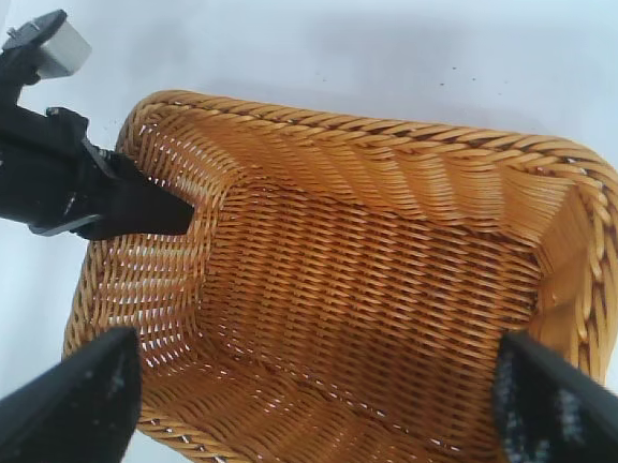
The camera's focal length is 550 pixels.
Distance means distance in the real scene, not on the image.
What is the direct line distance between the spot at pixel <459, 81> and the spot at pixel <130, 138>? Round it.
About 20 centimeters.
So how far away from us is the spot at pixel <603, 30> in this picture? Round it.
About 29 centimeters.
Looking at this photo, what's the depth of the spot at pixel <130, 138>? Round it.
About 34 centimeters.
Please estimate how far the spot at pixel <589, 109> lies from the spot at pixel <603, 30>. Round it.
About 4 centimeters.
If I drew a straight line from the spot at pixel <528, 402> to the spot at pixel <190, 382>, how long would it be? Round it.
About 29 centimeters.
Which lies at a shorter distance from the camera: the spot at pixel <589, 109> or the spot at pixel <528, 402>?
The spot at pixel <528, 402>.
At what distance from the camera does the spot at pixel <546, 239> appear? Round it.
About 27 centimeters.
